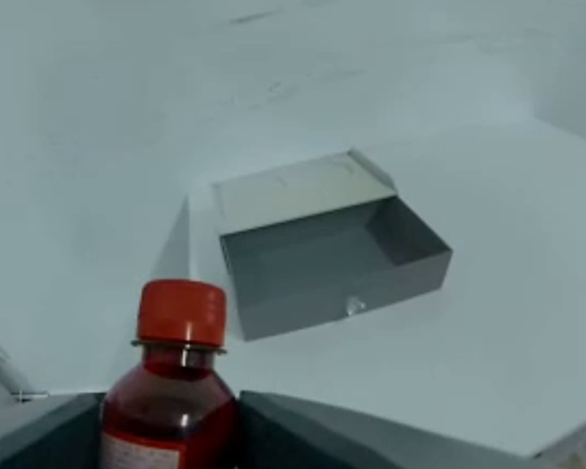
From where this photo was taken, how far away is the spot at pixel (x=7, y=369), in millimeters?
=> 780 mm
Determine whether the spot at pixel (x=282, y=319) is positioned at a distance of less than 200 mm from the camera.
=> no
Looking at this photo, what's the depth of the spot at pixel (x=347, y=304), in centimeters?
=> 34.6 cm
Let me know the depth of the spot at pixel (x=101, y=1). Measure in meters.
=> 0.419 m
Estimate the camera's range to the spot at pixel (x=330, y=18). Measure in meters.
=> 0.555 m
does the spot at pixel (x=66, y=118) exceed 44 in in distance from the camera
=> no
